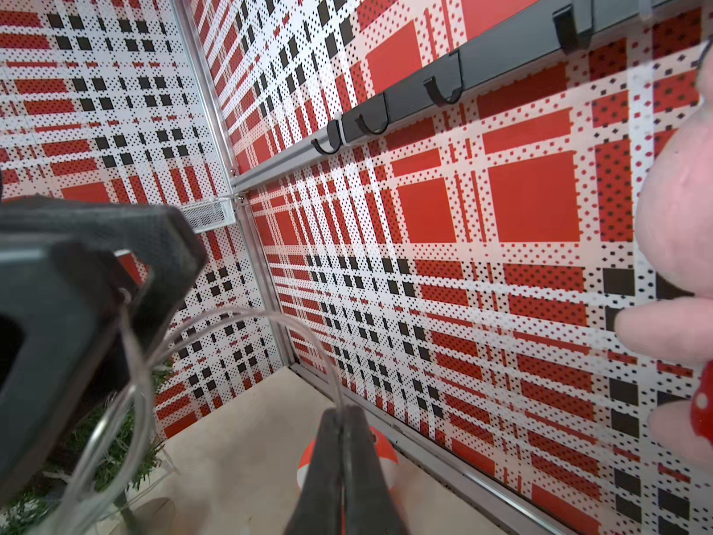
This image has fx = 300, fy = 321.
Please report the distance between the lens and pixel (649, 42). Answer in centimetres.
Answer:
19.1 cm
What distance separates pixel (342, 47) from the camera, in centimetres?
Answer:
35.9 cm
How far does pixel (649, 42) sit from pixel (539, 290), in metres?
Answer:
0.187 m
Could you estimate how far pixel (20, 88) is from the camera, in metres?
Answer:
0.494 m
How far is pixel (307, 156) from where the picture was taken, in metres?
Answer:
0.436 m
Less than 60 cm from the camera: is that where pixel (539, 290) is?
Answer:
yes
